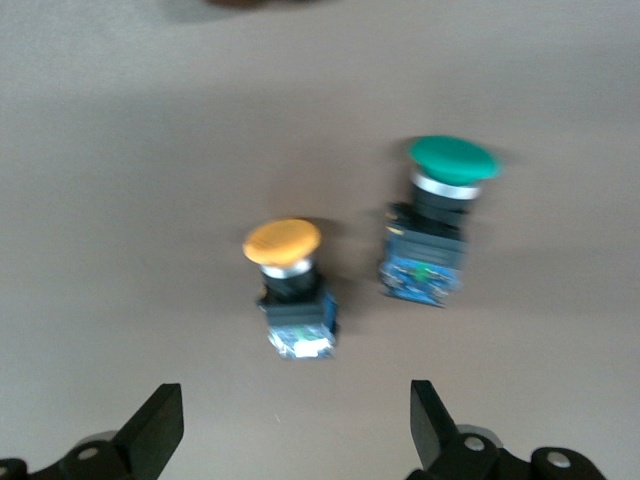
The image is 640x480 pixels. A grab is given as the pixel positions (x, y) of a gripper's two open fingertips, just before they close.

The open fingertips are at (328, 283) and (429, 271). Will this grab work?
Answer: No

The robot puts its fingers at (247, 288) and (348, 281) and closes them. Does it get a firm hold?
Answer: Yes

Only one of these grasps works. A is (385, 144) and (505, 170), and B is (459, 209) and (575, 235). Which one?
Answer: A

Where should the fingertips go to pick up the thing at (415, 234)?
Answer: [[367, 208], [483, 226]]

